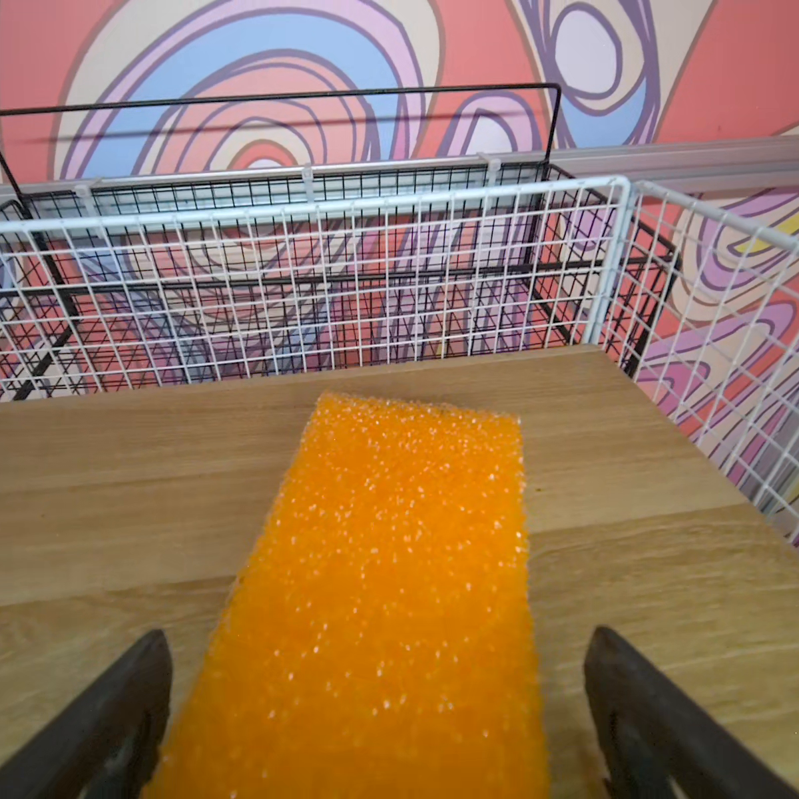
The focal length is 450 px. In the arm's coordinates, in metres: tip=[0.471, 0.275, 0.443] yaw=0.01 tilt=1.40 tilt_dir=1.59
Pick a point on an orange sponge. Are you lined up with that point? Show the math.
Orange sponge: at (395, 554)
Where the gripper would land if lowered vertically: (365, 654)
Offset right in the image ≈ 0.007 m
Offset up in the image ≈ 0.022 m
Image right, in the arm's axes = (cos(yaw), sin(yaw)) = (cos(0.01), sin(0.01)) = (1.000, 0.010)
Image up, in the arm's axes = (-sin(yaw), cos(yaw)) = (-0.010, 1.000)
Move = offset right × image right + offset up × image up = 0.007 × (1.000, 0.010) + 0.022 × (-0.010, 1.000) = (0.007, 0.022) m
New position = tip + move = (0.471, 0.275) + (0.007, 0.022) = (0.478, 0.297) m
Distance to move = √(0.007² + 0.022²) = 0.023 m
Lined up (within 0.02 m)? 0.023 ≥ 0.02, so no
